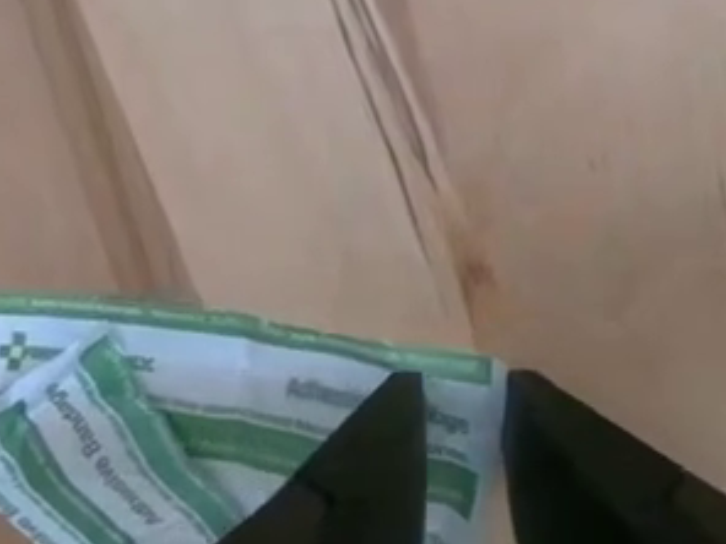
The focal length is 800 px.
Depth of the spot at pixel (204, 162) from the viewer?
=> 12.0 cm
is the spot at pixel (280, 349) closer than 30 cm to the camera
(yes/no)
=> yes
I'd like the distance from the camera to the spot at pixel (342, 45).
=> 10.9 cm
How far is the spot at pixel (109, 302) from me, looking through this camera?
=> 12.9 cm
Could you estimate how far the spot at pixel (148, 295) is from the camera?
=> 12.7 cm
